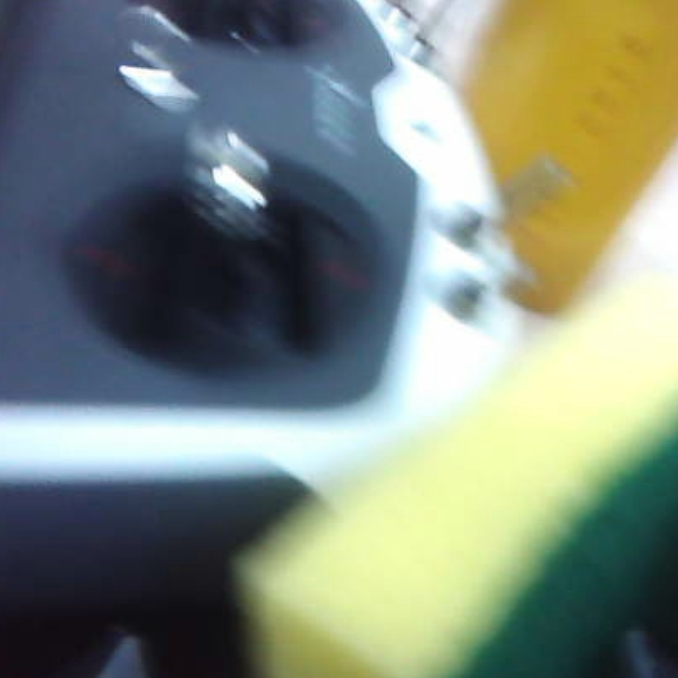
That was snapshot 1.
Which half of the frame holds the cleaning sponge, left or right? right
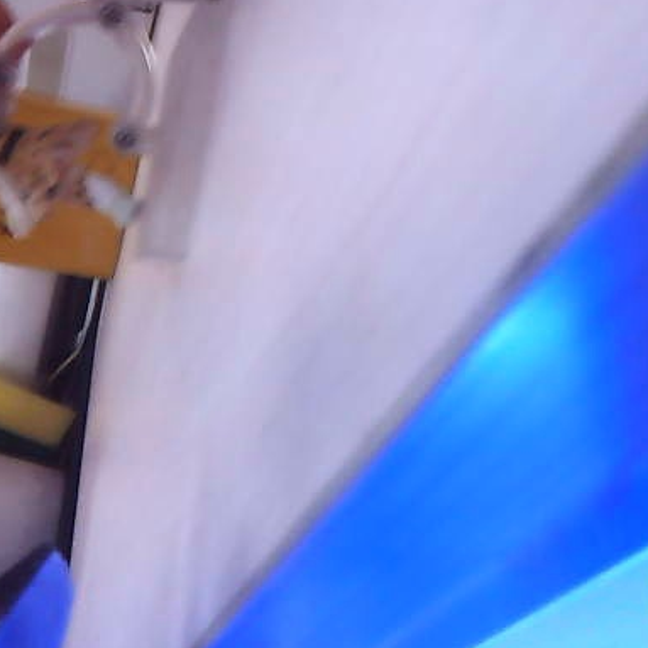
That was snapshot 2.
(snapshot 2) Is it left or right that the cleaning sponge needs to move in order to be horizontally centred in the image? right
